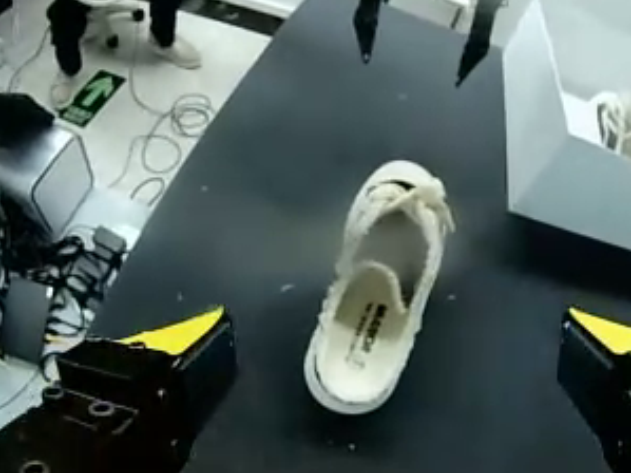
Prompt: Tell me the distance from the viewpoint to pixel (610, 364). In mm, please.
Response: 75

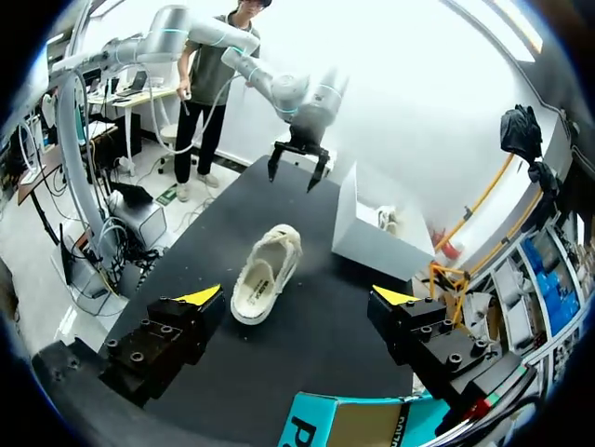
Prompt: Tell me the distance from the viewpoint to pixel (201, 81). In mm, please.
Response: 899

